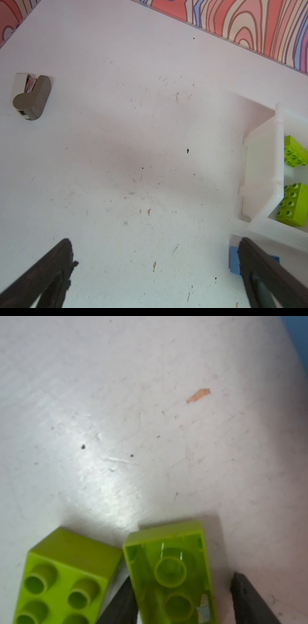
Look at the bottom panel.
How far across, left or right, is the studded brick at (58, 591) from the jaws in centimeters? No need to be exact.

5 cm to the left

